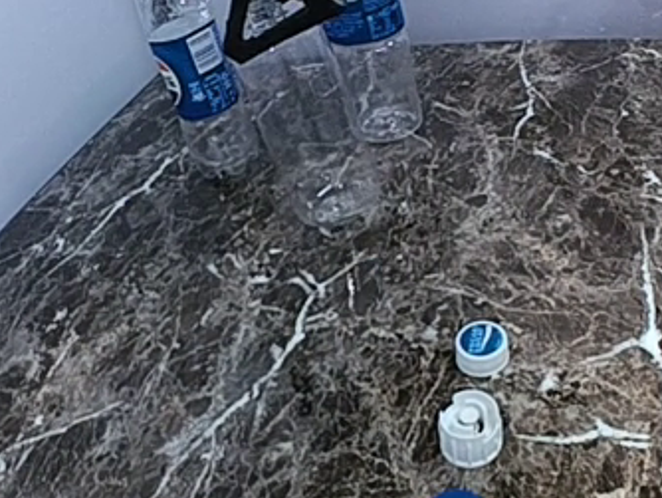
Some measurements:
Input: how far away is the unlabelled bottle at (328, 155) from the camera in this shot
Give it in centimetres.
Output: 59.4 centimetres
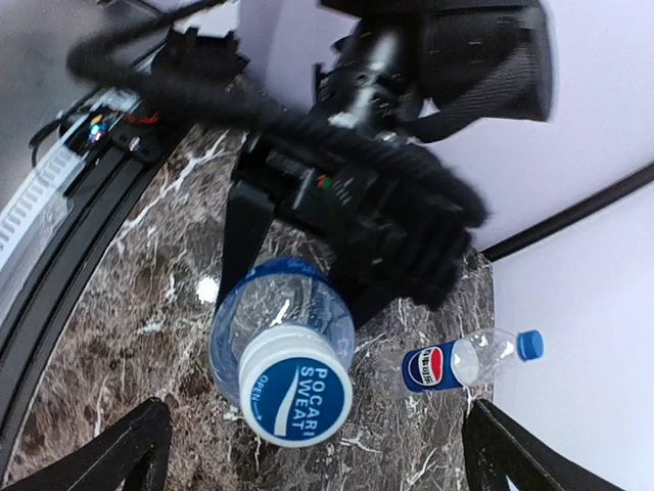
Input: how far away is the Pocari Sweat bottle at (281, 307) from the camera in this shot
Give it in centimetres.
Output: 12.1 centimetres
